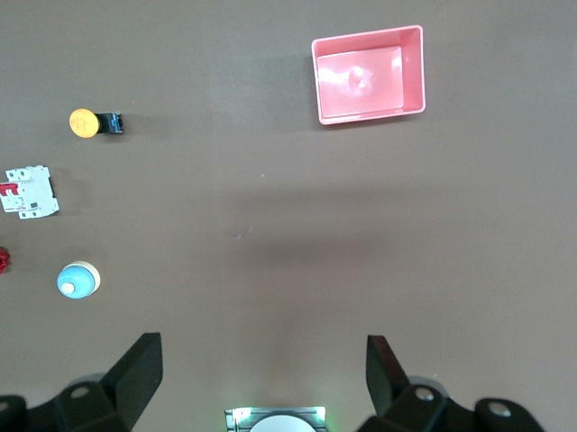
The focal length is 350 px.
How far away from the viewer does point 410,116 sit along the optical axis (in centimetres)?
54.0

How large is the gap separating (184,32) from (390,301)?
21.64 inches

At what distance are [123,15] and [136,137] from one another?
6.92 inches

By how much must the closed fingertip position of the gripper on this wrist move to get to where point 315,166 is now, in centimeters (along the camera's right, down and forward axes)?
(5.0, -14.1, 39.7)

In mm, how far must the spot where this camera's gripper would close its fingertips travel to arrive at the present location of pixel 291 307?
470

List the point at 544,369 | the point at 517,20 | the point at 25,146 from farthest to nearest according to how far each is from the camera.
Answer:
1. the point at 544,369
2. the point at 25,146
3. the point at 517,20

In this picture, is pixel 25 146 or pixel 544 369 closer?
pixel 25 146

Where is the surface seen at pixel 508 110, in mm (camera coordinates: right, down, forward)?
(336, -166, 535)

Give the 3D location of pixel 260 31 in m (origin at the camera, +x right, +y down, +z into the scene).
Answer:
(-0.045, -0.276, 0.513)

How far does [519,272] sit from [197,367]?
60.7 cm

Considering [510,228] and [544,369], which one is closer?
[510,228]

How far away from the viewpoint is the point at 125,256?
23.79 inches

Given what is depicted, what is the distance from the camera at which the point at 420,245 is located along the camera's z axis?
0.59 metres

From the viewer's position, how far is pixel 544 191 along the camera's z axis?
1.852 feet

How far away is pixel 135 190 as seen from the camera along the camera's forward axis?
1.885 feet

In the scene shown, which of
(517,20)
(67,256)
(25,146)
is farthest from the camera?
(67,256)

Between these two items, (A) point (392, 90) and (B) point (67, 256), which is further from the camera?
(B) point (67, 256)

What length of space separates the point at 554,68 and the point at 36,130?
807mm

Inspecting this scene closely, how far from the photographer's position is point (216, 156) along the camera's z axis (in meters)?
0.56

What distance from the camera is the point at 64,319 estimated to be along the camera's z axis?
0.64 meters

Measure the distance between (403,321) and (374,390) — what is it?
536mm

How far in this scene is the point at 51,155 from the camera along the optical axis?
22.12 inches

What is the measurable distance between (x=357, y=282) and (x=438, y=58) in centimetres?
37.9

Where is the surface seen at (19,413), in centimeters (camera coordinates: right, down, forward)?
(-7.7, 5.6, 9.9)

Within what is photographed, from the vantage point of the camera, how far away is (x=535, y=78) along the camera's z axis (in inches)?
20.57

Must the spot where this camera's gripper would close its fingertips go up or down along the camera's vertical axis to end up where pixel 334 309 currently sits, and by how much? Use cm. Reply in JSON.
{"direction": "down", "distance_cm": 10.4}

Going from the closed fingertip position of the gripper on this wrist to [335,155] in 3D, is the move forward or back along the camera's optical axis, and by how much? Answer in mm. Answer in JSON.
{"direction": "forward", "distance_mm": 392}
